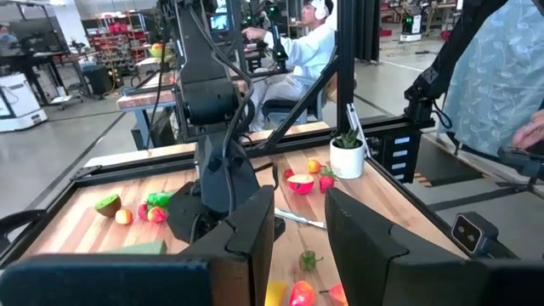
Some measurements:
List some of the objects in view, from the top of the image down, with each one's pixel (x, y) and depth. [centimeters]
white plant pot: [348, 164], 60.0 cm
orange toy fruit: [314, 167], 64.6 cm
strawberry: [327, 177], 58.0 cm
red toy fruit: [299, 184], 56.9 cm
kiwi half: [108, 206], 56.3 cm
red toy fruit: [142, 211], 55.2 cm
orange toy fruit: [123, 217], 54.3 cm
green toy vegetable: [308, 261], 42.0 cm

